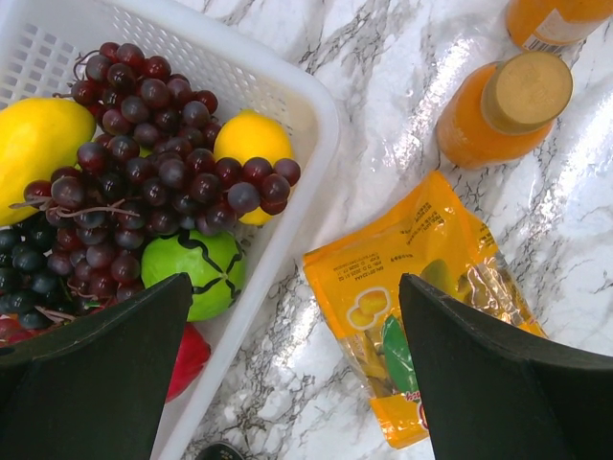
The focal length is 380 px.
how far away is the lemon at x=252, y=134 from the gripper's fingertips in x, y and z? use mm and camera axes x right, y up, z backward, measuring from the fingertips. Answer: -35, 91, -122
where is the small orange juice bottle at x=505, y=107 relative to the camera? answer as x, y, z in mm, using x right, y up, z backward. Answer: 103, 66, -195
